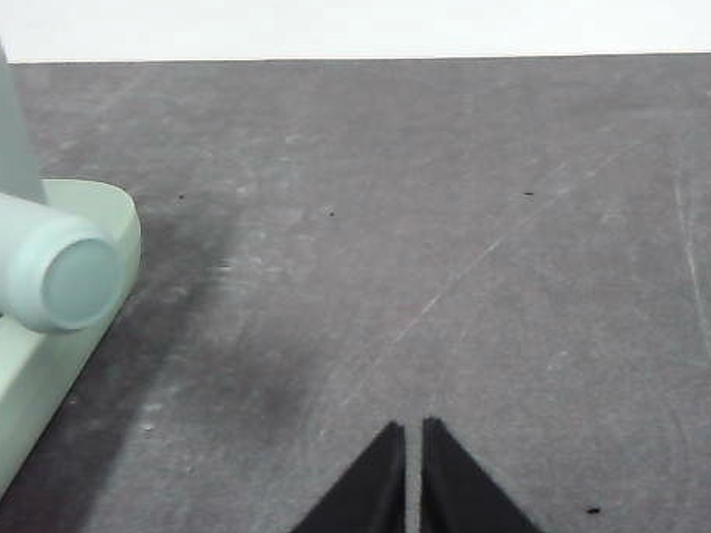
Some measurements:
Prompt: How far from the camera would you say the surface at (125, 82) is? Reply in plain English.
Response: 26.1 inches or so.

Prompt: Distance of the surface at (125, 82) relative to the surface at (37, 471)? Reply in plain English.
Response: Roughly 18.5 inches in a straight line.

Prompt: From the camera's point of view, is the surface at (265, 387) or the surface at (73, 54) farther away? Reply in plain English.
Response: The surface at (73, 54).

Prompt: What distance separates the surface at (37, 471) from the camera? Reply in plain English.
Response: The camera is 10.8 inches from the surface at (37, 471).

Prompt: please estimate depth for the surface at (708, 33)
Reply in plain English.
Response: Around 25.2 inches.

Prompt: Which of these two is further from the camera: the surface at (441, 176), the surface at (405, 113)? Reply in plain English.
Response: The surface at (405, 113) is more distant.

